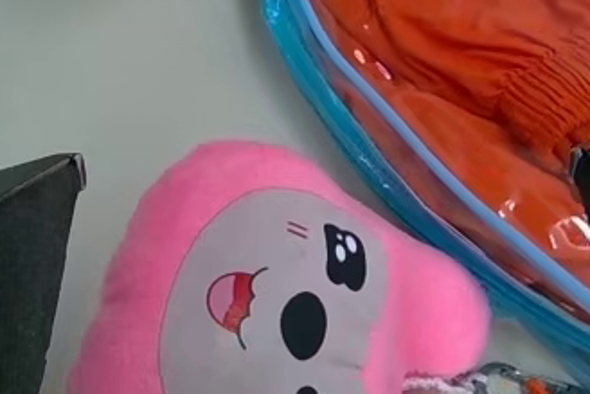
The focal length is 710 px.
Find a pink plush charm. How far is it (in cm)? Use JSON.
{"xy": [276, 380], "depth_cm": 15.3}
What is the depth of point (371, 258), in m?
0.18
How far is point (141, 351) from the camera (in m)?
0.15
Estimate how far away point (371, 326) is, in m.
0.17
